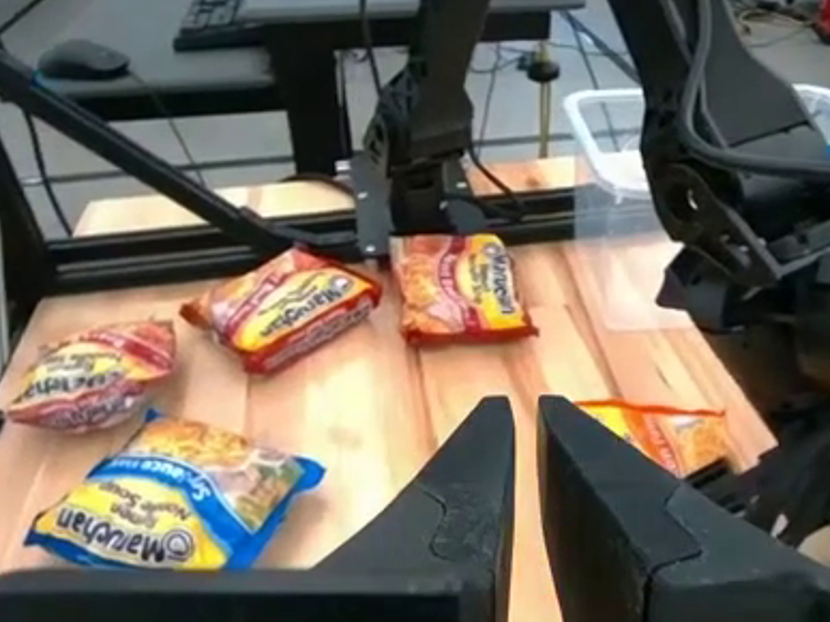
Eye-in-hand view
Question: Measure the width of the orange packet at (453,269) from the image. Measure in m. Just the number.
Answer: 0.10

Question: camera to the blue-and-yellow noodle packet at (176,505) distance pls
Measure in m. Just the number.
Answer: 0.41

